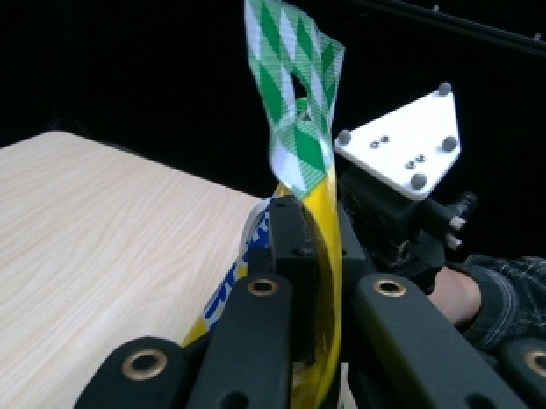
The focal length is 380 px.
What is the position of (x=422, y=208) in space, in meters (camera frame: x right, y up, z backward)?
(0.073, -0.002, -0.186)

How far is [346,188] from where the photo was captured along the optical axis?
20.2 centimetres

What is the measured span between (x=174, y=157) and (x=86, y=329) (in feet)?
4.040

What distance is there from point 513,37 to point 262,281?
127.0cm

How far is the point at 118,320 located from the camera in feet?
1.221

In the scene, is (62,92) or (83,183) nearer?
(83,183)

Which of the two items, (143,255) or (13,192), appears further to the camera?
(13,192)

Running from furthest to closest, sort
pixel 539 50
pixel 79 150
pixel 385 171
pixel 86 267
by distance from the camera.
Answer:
pixel 539 50 > pixel 79 150 > pixel 86 267 > pixel 385 171

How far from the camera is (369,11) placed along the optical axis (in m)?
1.118

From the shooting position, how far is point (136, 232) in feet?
1.616

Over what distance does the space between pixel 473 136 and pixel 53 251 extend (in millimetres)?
1249

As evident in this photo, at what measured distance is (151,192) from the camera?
582mm

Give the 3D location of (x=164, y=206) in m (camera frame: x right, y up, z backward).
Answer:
(-0.160, -0.003, -0.560)

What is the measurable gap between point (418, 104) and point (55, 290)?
1.230 feet

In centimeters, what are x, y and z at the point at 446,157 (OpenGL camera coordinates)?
(8.1, 2.2, -17.8)

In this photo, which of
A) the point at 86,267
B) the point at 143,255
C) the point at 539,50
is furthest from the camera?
the point at 539,50

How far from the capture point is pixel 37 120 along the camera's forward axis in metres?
1.493

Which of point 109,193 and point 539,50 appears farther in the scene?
point 539,50

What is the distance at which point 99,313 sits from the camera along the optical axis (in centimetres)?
37.3

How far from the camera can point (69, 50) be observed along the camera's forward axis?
1.375 meters

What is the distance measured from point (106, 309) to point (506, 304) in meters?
0.368

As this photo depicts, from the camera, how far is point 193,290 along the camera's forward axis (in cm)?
43.1

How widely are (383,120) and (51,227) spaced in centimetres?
42.5
